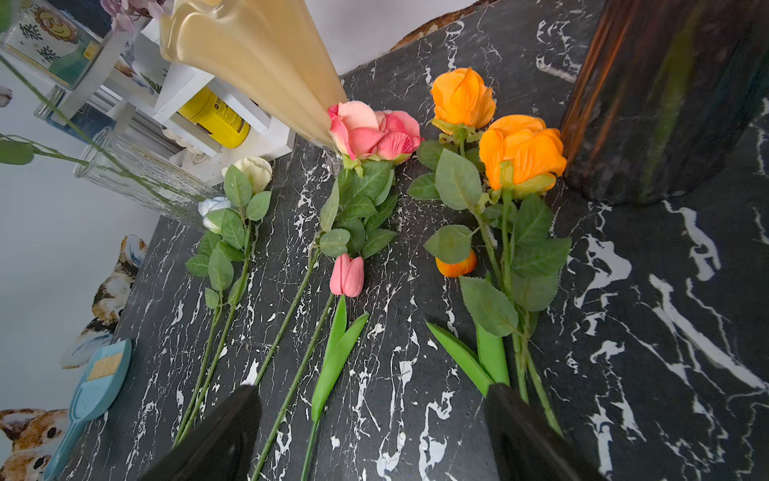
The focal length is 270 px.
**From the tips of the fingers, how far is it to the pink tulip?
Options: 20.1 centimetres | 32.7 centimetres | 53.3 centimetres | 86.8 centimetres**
20.1 centimetres

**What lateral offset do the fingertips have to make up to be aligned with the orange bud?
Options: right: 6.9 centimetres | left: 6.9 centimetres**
right: 6.9 centimetres

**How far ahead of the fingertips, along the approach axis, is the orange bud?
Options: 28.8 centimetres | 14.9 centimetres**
14.9 centimetres

